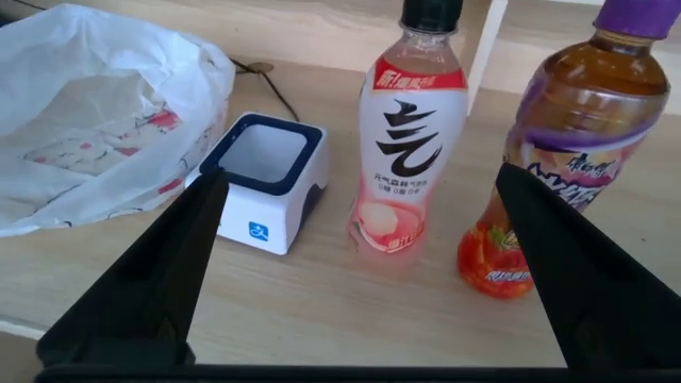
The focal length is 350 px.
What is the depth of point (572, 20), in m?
0.460
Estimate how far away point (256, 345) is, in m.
0.256
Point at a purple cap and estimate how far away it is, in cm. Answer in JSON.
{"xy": [638, 17], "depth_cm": 16.2}
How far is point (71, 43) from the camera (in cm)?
44.1
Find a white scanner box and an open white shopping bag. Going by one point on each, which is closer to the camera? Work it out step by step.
White scanner box: at (264, 181), depth ≈ 29.4 cm
Open white shopping bag: at (96, 117), depth ≈ 46.5 cm
Comparison: 29.4 < 46.5
Answer: white scanner box
